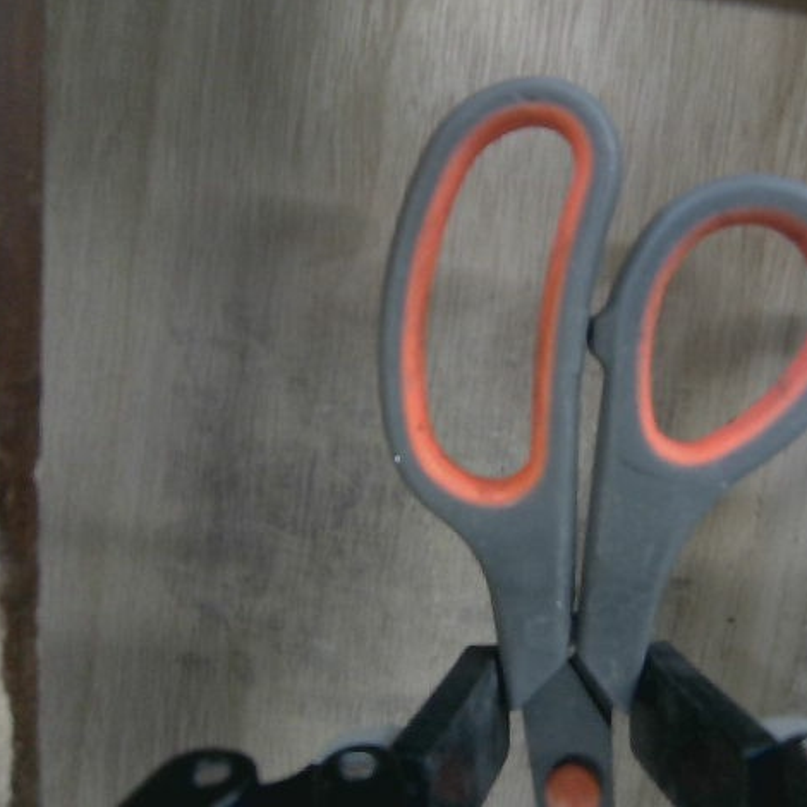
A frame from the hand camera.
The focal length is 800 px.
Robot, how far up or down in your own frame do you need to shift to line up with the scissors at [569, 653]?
Move 0.6 inches up.
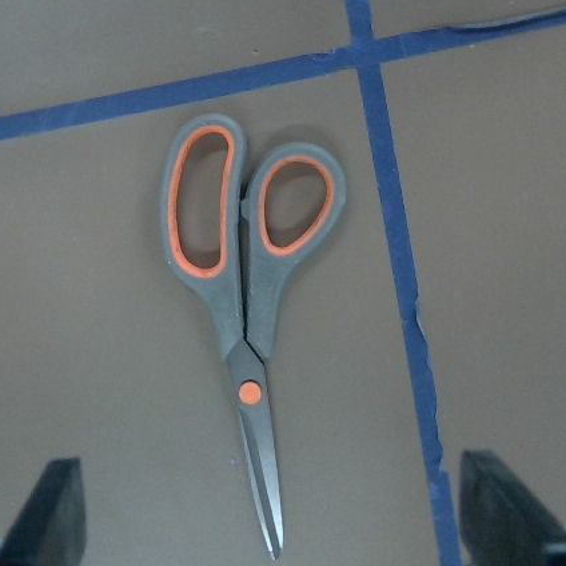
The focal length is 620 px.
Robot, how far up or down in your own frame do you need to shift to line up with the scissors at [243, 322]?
Move 0.5 inches up.
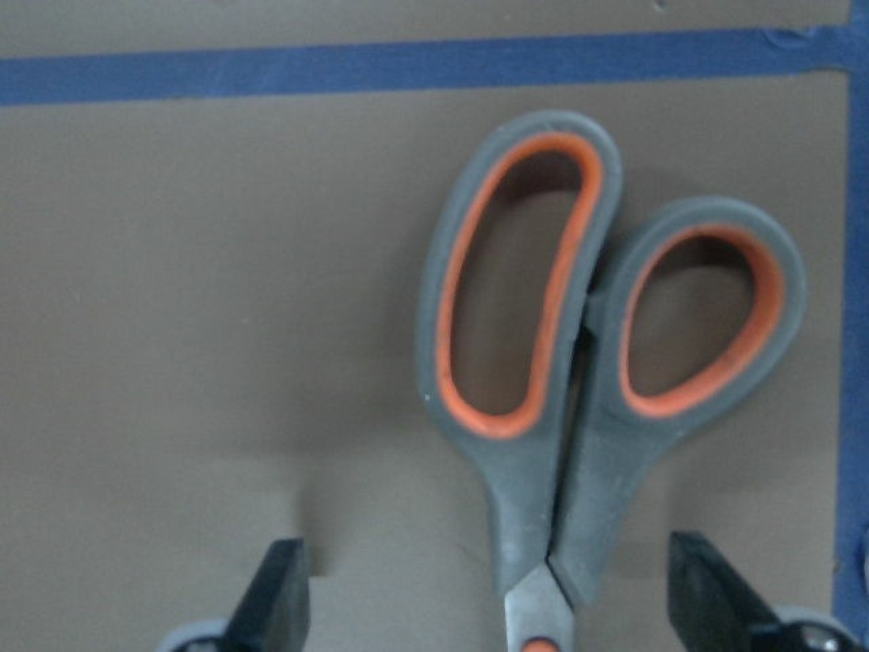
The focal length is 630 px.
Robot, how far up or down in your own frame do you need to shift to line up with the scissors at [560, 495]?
Move 0.9 inches up.
